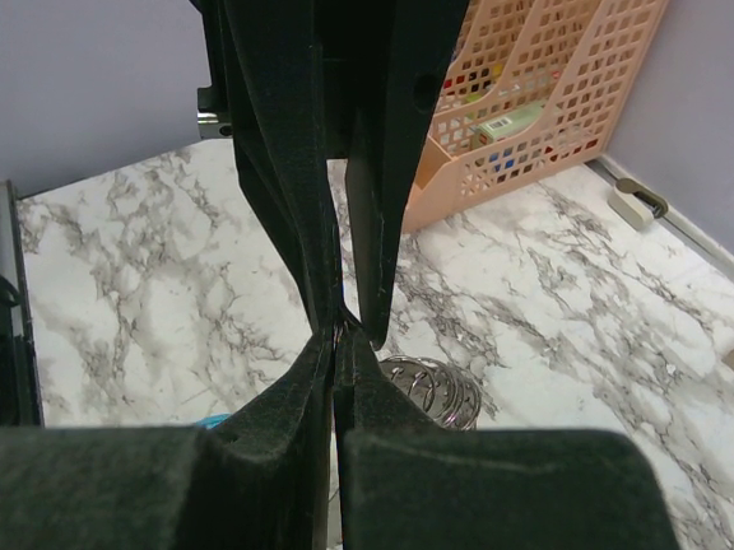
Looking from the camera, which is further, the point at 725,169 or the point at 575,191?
the point at 575,191

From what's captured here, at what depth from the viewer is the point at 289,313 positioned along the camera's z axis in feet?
1.775

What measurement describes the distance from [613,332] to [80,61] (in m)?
0.709

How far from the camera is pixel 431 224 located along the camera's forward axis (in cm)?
61.7

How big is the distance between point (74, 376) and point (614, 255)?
603 mm

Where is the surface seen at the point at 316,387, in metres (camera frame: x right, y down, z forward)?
(-0.010, 0.022, 0.097)

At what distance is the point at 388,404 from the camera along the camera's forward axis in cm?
8.9

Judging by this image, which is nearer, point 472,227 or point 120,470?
point 120,470

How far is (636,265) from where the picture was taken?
1.877 feet

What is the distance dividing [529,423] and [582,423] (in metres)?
0.049

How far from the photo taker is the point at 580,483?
32mm

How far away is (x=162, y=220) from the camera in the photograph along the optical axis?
635 mm

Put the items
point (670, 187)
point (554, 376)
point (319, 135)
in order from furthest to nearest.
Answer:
point (670, 187)
point (554, 376)
point (319, 135)

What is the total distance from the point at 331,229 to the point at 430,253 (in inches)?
17.80

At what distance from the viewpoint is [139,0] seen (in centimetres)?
60.9

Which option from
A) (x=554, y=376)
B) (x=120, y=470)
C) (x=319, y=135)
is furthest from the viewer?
(x=554, y=376)

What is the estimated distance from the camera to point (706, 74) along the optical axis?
0.537m

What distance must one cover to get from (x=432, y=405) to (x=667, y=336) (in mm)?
257

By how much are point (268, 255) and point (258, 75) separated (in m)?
0.482

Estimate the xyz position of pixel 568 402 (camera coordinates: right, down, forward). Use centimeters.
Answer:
(18.9, 12.0, 47.0)

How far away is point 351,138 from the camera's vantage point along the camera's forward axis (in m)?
0.163

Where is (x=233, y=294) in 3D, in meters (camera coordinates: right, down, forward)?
(-0.149, 0.022, 0.559)

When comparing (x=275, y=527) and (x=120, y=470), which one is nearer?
(x=120, y=470)
